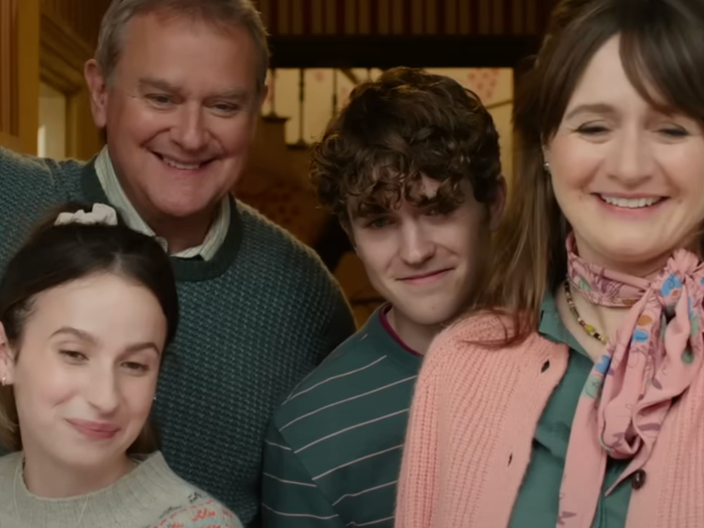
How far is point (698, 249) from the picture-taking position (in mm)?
1114

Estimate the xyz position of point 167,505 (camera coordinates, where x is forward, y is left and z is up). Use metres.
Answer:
(1.20, 0.18, -0.24)

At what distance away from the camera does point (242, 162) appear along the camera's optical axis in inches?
59.1

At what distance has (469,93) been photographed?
1.51 meters

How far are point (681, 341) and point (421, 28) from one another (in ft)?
5.89

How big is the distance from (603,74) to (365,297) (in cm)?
152

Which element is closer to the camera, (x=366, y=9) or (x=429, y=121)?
(x=429, y=121)

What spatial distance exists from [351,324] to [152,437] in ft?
1.57

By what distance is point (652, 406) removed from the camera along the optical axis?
105 centimetres

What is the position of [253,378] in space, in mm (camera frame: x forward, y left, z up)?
(1493, 121, -141)

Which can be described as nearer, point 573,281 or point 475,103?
point 573,281

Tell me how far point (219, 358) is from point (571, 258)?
501 mm

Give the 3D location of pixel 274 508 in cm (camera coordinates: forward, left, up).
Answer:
(142, 9, -29)

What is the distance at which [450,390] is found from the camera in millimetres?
1166

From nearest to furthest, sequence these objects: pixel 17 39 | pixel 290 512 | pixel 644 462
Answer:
pixel 644 462 < pixel 290 512 < pixel 17 39

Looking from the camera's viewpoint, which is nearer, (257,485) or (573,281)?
(573,281)

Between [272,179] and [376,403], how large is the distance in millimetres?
1288

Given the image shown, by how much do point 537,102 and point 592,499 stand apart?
37cm

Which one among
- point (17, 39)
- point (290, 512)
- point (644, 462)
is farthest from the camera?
point (17, 39)

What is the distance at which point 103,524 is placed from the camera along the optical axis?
1.18m

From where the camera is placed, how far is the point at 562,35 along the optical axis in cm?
110

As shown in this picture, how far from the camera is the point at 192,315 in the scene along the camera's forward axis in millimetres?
1455

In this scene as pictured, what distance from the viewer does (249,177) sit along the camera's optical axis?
2718 millimetres
